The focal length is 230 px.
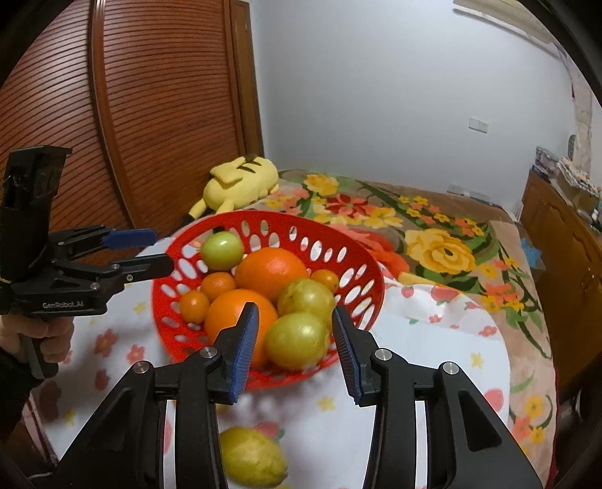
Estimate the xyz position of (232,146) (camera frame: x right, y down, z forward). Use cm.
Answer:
(-32.8, -53.7, 109.6)

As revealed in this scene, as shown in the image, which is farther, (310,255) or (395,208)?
(395,208)

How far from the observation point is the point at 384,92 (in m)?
1.398

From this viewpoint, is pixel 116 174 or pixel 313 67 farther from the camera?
pixel 313 67

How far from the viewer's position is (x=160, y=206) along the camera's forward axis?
80.8cm

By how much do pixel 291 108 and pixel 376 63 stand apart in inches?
33.85

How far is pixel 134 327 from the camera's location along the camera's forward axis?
0.899 feet

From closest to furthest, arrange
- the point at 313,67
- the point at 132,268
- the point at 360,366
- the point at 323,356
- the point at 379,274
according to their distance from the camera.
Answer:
the point at 360,366
the point at 132,268
the point at 323,356
the point at 379,274
the point at 313,67

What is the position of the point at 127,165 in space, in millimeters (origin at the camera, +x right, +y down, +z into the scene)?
(-592, -294, 621)

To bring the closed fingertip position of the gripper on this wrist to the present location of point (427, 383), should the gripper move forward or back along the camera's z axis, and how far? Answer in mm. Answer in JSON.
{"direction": "back", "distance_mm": 66}

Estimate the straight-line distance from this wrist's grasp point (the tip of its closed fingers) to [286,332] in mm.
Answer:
54

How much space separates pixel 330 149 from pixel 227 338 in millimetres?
2082

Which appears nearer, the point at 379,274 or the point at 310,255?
the point at 379,274

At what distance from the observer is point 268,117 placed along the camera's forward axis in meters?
1.970

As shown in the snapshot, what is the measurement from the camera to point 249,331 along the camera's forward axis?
0.320 feet

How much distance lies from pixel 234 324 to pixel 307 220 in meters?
0.169

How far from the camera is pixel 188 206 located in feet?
3.106

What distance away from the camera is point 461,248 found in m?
0.762

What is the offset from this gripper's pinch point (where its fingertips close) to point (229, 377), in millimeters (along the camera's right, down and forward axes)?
(-24, 8, -60)

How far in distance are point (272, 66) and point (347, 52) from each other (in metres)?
0.692

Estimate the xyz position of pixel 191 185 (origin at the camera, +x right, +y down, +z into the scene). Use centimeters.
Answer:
(-46.3, -28.2, 93.1)

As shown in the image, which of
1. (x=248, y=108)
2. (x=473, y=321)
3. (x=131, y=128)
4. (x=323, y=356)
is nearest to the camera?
(x=323, y=356)

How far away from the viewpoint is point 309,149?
201.8 cm

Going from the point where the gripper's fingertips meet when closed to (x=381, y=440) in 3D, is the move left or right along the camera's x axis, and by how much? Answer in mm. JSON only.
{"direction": "right", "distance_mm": 21}

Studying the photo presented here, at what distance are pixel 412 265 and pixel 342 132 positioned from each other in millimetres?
1479

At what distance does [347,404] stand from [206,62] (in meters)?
1.230

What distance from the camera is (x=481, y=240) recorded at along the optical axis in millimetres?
785
